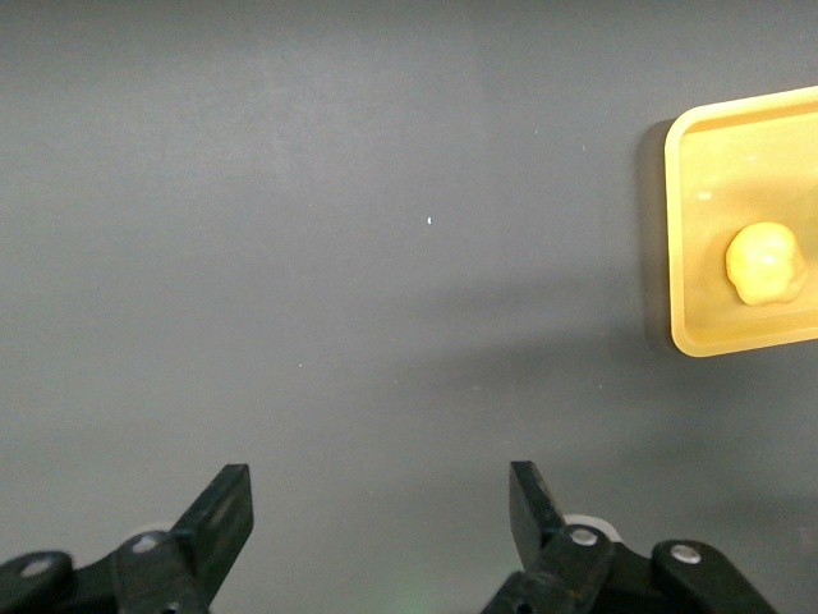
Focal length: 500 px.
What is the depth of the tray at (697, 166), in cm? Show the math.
Real size ≈ 26.5 cm
Edge pixels: (741, 100), (741, 349)
Size in the image = 349 − 100 = 249 px
Depth = focal length × real size / size in the image = 500 × 26.5 / 249 = 53.2 cm
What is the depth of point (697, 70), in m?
0.50
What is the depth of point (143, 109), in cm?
49.6
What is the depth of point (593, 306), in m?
0.56
